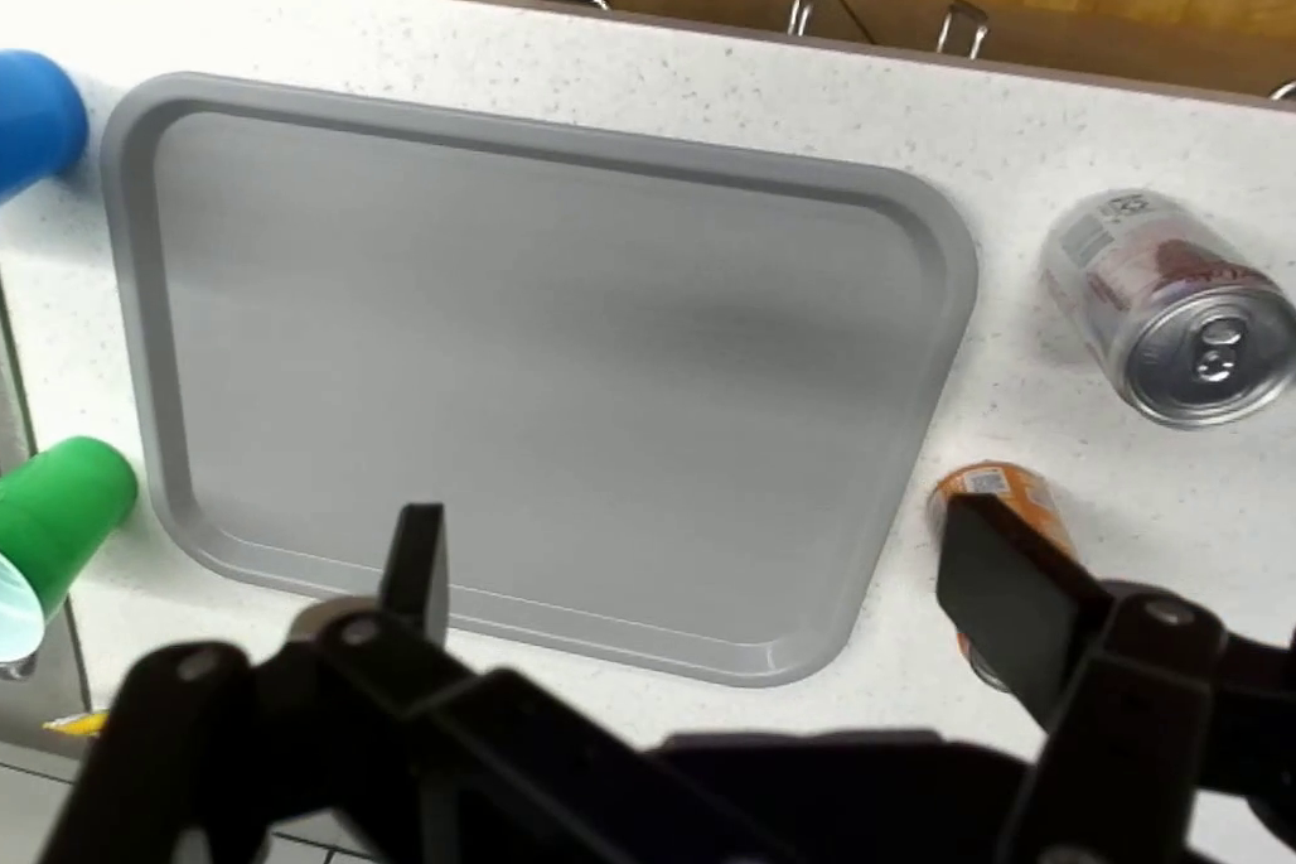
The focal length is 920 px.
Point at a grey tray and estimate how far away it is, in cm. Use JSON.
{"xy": [599, 336], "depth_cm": 45.9}
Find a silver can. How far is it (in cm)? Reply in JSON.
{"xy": [1199, 338], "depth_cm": 30.3}
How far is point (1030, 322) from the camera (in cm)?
41.5
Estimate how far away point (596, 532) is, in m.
0.520
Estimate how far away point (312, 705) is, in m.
0.110
